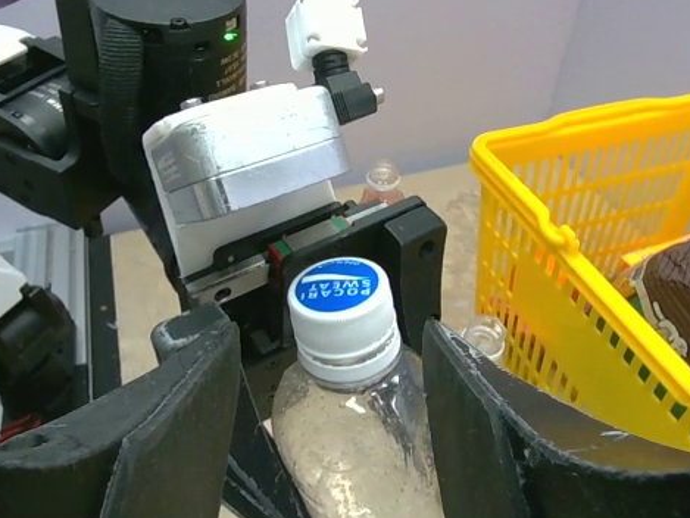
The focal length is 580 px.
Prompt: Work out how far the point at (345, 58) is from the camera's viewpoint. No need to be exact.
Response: 16cm

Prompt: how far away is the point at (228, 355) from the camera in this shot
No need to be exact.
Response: 13cm

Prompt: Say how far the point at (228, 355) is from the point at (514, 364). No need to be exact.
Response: 51cm

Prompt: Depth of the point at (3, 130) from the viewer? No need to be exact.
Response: 25cm

